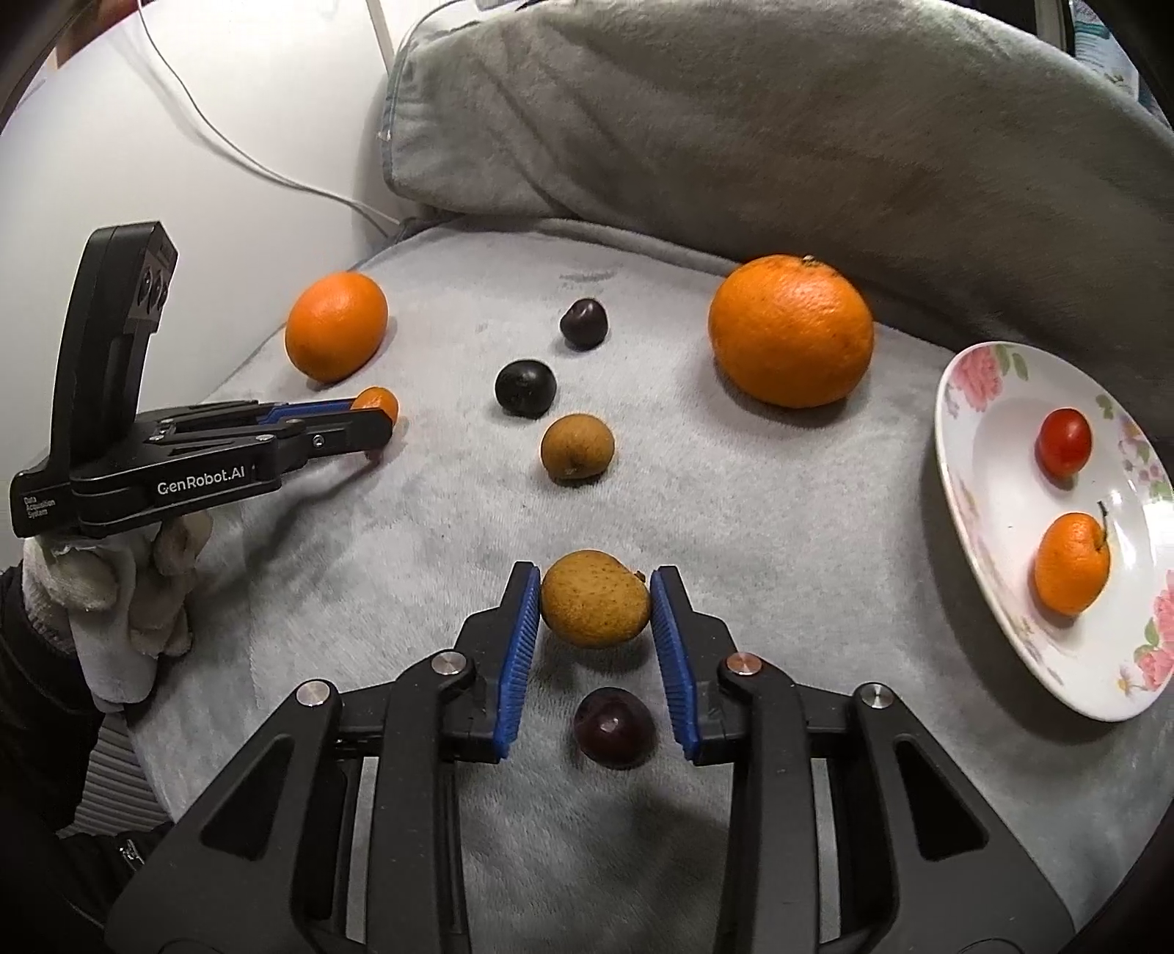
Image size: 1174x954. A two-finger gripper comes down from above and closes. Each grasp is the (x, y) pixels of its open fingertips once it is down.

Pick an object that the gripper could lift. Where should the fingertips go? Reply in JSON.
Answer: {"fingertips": [[704, 313], [878, 379]]}

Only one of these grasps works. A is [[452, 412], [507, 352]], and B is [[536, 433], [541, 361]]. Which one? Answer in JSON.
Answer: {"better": "B", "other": "misses"}

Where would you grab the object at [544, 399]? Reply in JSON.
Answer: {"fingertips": [[500, 430], [560, 365]]}

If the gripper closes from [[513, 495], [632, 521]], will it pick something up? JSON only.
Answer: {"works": false, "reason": "misses"}

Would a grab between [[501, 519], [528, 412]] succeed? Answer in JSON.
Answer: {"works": false, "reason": "misses"}

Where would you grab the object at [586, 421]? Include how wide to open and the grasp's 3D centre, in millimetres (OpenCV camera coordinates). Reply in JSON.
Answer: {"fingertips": [[573, 517], [583, 408]], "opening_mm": 55, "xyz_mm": [-4, -2, 175]}

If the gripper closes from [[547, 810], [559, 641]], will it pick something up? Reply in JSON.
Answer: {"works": false, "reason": "slips"}

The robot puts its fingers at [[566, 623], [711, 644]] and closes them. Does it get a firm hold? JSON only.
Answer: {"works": false, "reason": "misses"}

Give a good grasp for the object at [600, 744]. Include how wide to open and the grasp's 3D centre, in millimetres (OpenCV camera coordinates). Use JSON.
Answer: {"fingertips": [[559, 780], [667, 675]], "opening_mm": 44, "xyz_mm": [7, 75, 111]}

